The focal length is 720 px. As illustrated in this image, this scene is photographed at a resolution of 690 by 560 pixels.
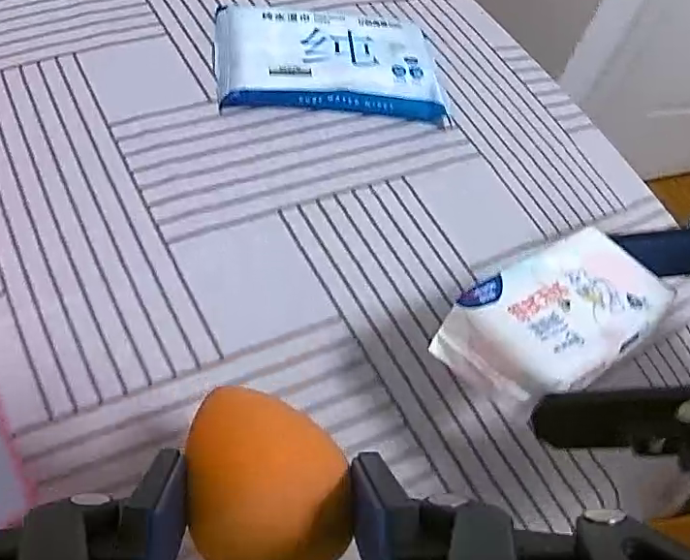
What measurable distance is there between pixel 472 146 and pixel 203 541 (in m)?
0.295

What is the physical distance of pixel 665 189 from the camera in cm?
147.6

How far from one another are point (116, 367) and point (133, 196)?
3.36 inches

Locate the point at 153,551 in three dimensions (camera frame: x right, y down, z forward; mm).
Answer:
(-30, 43, 106)

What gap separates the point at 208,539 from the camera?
0.465 feet

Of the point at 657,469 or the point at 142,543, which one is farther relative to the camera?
the point at 657,469

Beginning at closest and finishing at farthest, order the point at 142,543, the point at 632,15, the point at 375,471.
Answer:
the point at 142,543 → the point at 375,471 → the point at 632,15

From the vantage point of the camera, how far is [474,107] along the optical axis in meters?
0.410

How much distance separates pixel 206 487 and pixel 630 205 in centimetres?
33.5

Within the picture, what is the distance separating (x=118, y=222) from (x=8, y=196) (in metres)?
0.053

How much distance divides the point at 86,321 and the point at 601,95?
1022mm

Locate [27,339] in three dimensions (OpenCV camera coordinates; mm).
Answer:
(-122, 23, 261)

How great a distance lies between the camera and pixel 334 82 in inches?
14.23

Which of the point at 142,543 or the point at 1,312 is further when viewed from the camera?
the point at 1,312

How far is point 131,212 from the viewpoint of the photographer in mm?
307

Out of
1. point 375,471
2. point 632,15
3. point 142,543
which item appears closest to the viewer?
point 142,543

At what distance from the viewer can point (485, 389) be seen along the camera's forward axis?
0.715 feet

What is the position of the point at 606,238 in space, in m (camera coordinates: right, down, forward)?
(0.095, -0.015, 0.250)

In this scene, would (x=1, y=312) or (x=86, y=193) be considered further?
(x=86, y=193)

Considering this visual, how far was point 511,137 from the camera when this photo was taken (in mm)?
404

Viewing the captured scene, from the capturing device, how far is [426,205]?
0.355 metres

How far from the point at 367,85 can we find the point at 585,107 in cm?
85.3

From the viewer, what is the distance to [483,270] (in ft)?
1.119
